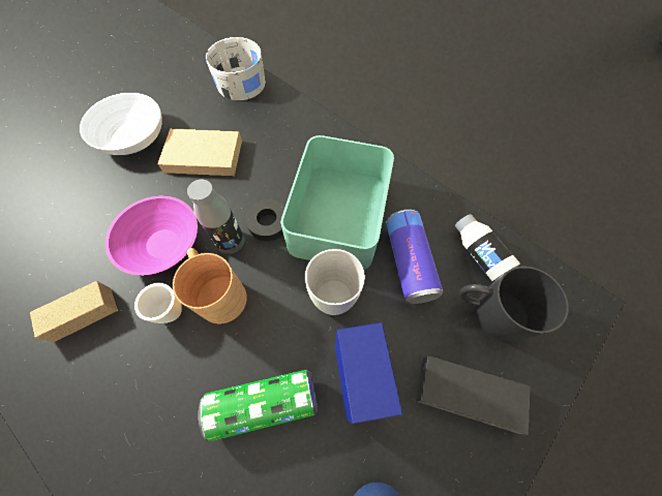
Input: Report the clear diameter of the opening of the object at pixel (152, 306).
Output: 4.4 centimeters.
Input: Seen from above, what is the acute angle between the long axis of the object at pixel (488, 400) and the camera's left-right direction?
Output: 17 degrees.
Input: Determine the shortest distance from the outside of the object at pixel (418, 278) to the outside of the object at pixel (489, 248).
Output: 5.5 centimeters.
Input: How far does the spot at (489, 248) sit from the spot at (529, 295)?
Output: 8.3 centimeters.
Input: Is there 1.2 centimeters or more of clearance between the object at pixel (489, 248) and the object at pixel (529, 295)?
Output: No.
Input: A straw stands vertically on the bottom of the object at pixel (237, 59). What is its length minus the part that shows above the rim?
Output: 6.0 centimeters.
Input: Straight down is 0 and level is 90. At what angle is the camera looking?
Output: 25 degrees.
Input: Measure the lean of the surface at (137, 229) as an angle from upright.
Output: 52 degrees.
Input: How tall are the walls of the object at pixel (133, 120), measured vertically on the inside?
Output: 3.8 centimeters.
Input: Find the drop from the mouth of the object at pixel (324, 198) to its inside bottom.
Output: 7.5 centimeters.
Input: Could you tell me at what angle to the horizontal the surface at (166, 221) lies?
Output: 36 degrees.
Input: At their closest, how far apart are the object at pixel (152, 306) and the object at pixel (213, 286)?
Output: 1.4 centimeters.
